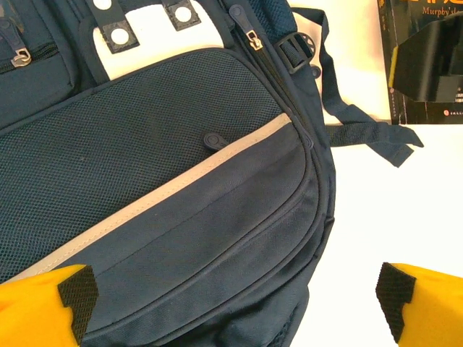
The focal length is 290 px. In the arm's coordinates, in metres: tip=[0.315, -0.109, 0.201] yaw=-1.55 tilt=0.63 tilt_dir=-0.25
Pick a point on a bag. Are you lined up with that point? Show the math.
Bag: pixel (172, 169)
Where the gripper would land if lowered vertically: (207, 247)
Offset right in the image ~ -0.024 m
Offset up in the image ~ 0.055 m
Image right, in the arm's axes = (cos(yaw), sin(yaw)) = (cos(-1.55), sin(-1.55)) = (0.021, -1.000)
Image up, in the arm's axes = (-sin(yaw), cos(yaw)) = (1.000, 0.021)
Move = offset right * image right + offset up * image up = -0.024 * (0.021, -1.000) + 0.055 * (1.000, 0.021) = (0.054, 0.025) m
Goal = tip + move = (0.315, -0.109) + (0.054, 0.025) = (0.369, -0.084) m
Length of the move = sqrt(0.054**2 + 0.025**2) = 0.060 m
Lined up (within 0.02 m)? 0.060 >= 0.02, so no
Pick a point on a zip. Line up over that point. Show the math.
Zip: pixel (44, 52)
Where the gripper would land if lowered vertically: (207, 247)
Offset right in the image ~ -0.122 m
Offset up in the image ~ 0.147 m
Image right, in the arm's axes = (cos(yaw), sin(yaw)) = (cos(-1.55), sin(-1.55)) = (0.021, -1.000)
Image up, in the arm's axes = (-sin(yaw), cos(yaw)) = (1.000, 0.021)
Move = offset right * image right + offset up * image up = -0.122 * (0.021, -1.000) + 0.147 * (1.000, 0.021) = (0.144, 0.125) m
Goal = tip + move = (0.315, -0.109) + (0.144, 0.125) = (0.459, 0.016) m
Length of the move = sqrt(0.144**2 + 0.125**2) = 0.191 m
Lined up already (within 0.02 m)? 0.191 >= 0.02, so no
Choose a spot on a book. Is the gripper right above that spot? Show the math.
Book: pixel (402, 17)
Where the gripper would land if lowered vertically: (207, 247)
Offset right in the image ~ 0.232 m
Offset up in the image ~ 0.246 m
Image right, in the arm's axes = (cos(yaw), sin(yaw)) = (cos(-1.55), sin(-1.55)) = (0.021, -1.000)
Image up, in the arm's axes = (-sin(yaw), cos(yaw)) = (1.000, 0.021)
Move = offset right * image right + offset up * image up = 0.232 * (0.021, -1.000) + 0.246 * (1.000, 0.021) = (0.251, -0.227) m
Goal = tip + move = (0.315, -0.109) + (0.251, -0.227) = (0.566, -0.336) m
Length of the move = sqrt(0.251**2 + (-0.227)**2) = 0.338 m
Lined up (within 0.02 m)? 0.338 >= 0.02, so no
